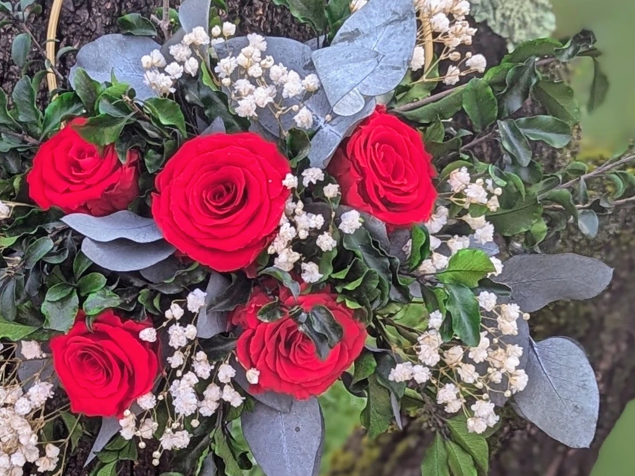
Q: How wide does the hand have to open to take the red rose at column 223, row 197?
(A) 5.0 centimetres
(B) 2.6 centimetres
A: (A) 5.0 centimetres
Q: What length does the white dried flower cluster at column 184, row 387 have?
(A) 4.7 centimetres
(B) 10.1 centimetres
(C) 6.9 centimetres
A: (C) 6.9 centimetres
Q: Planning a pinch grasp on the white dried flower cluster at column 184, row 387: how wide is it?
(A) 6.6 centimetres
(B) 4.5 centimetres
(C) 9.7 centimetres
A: (B) 4.5 centimetres
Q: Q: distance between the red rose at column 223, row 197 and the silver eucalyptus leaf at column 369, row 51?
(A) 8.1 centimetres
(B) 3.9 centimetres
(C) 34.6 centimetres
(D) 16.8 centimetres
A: (A) 8.1 centimetres
